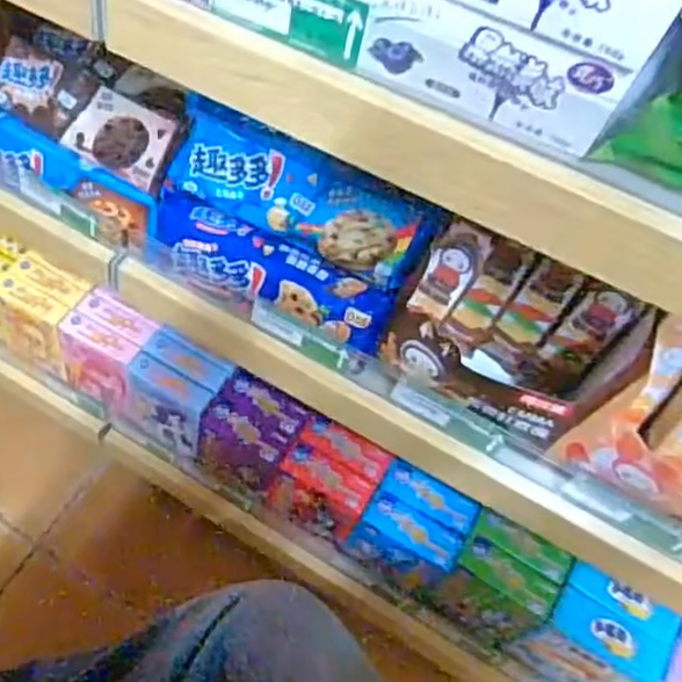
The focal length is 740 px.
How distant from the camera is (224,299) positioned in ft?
2.145

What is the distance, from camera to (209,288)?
650 mm

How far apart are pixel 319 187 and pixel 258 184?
5.3 centimetres

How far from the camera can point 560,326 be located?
63.6cm

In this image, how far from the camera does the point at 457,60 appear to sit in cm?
41.3

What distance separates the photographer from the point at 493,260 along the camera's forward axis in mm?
625

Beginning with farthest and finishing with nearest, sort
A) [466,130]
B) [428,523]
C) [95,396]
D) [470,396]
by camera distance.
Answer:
[95,396] > [428,523] > [470,396] > [466,130]

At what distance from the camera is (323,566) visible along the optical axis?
84.9cm

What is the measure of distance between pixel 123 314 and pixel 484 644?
51.1cm

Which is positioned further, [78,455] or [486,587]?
[78,455]

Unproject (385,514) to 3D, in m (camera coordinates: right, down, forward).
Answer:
(0.035, 0.167, 0.723)

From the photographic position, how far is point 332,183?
0.590 meters

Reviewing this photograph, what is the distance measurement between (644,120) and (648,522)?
326mm

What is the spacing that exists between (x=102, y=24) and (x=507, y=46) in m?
0.244

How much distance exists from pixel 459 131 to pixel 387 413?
0.294 meters

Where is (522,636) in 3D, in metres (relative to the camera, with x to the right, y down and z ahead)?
(0.166, 0.289, 0.761)

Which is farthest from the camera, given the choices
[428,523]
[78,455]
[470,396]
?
[78,455]

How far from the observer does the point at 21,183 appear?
2.147 ft

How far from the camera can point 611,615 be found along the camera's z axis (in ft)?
2.366

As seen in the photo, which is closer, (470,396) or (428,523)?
(470,396)

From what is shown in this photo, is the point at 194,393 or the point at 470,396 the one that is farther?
the point at 194,393

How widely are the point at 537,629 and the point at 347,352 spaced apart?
331 millimetres

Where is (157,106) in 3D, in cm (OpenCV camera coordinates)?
(-15.6, -19.5, 60.3)
